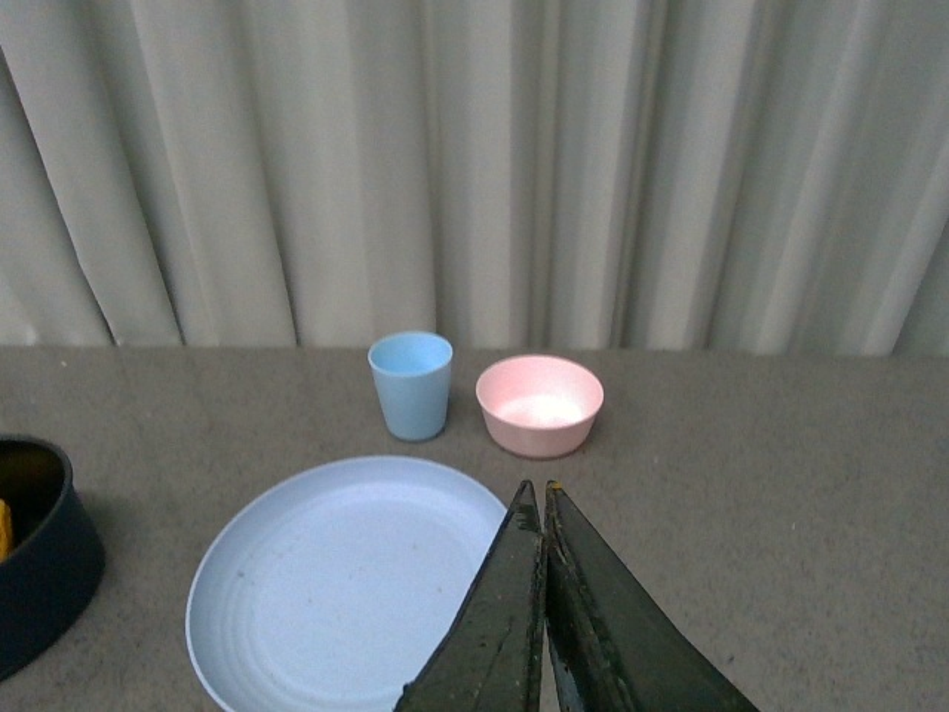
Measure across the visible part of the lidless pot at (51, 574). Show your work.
True size: about 13.4 cm
Opposite edges: (51, 445), (51, 644)
Apparent size = 644 - 445 = 199 px
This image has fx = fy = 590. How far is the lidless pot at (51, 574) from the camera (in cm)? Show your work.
Depth = focal length * true size / apparent size = 590 * 13.4 / 199 = 39.7 cm
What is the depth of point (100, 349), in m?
0.727
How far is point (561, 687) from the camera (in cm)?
8.2
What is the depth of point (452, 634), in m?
0.066
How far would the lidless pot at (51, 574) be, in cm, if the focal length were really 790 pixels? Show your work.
Depth = focal length * true size / apparent size = 790 * 13.4 / 199 = 53.2 cm
